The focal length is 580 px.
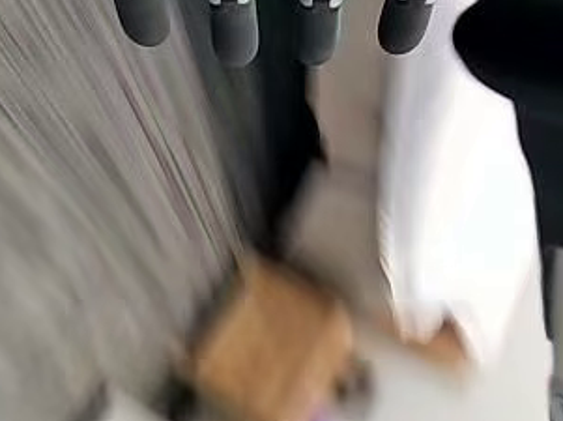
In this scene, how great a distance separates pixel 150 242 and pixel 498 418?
42.67 inches

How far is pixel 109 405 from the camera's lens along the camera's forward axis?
1.30 metres

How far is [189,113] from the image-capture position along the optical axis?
107.7 cm

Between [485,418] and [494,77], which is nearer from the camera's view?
[494,77]

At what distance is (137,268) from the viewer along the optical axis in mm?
1166

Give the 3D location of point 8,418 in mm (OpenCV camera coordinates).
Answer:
(-476, 363, 1082)

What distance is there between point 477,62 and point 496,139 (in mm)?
1069

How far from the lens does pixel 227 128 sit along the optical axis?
1189 mm

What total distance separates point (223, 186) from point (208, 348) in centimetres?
47.4

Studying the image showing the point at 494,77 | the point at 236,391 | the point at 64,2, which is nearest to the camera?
the point at 494,77

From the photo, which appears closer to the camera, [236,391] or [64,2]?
[64,2]

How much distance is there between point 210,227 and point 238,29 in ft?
3.80

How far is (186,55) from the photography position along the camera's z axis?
1.00 metres

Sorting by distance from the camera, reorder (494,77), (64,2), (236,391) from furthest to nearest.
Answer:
1. (236,391)
2. (64,2)
3. (494,77)

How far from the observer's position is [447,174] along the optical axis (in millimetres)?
1105

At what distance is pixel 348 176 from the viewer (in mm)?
1219

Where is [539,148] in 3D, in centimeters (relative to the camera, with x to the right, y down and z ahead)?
(3.7, -0.9, 8.2)

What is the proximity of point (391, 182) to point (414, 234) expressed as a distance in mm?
158

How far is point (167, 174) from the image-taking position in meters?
1.11

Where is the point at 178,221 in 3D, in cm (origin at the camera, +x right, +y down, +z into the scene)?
(-20.8, 2.2, 120.7)

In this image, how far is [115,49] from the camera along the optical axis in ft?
2.88

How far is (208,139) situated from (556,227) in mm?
1095
